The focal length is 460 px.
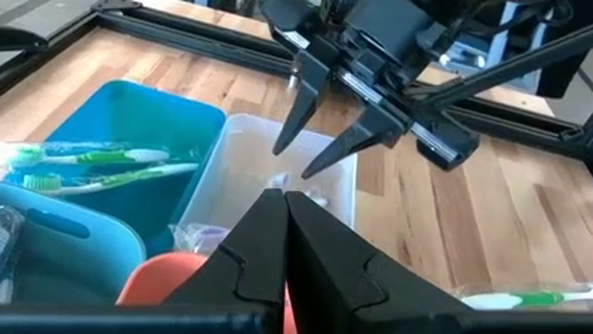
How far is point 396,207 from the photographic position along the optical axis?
50.3 centimetres

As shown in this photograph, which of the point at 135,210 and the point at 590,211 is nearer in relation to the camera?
the point at 135,210

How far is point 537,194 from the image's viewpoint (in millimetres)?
589

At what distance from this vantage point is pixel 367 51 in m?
0.328

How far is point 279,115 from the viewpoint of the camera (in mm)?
586

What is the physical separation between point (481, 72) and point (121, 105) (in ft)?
1.557

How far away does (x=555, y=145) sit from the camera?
676 mm

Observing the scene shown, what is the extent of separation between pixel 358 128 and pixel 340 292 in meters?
0.275

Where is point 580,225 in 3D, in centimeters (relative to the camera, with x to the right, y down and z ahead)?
(31.6, 6.5, 55.8)

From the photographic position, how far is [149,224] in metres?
0.396

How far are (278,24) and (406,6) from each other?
0.097 meters

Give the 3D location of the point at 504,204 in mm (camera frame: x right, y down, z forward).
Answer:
(234, 41, 556)

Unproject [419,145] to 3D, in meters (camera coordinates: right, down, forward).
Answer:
(0.093, -0.017, 0.365)

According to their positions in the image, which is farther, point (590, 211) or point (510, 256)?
point (590, 211)

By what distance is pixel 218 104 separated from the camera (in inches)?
22.53

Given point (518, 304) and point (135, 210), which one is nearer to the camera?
point (135, 210)

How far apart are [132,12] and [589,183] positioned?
0.686 meters

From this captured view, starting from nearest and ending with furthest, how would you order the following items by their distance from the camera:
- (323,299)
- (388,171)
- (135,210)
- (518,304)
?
(323,299)
(135,210)
(518,304)
(388,171)

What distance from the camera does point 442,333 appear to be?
4.1 cm

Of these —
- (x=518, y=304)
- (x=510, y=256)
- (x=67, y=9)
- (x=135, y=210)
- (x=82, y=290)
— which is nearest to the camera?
(x=82, y=290)

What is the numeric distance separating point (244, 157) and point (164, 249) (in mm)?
166

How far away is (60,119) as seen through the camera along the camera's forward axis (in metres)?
0.471

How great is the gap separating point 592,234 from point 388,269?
0.575 metres
